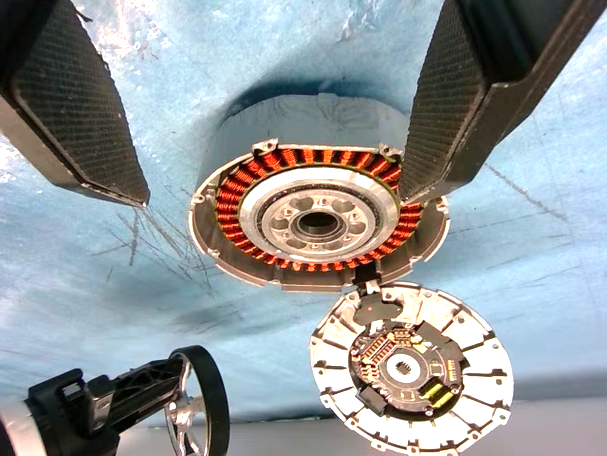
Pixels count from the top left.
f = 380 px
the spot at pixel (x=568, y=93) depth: 126 mm
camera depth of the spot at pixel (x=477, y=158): 71 mm
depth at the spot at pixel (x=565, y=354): 335 mm
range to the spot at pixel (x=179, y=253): 215 mm
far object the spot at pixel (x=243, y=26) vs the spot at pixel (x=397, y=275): the spot at pixel (x=397, y=275)
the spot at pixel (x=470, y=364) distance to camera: 164 mm
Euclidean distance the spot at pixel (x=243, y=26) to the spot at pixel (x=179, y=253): 139 mm
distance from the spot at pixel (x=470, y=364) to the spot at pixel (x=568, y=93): 115 mm
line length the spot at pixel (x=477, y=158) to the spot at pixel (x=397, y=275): 98 mm
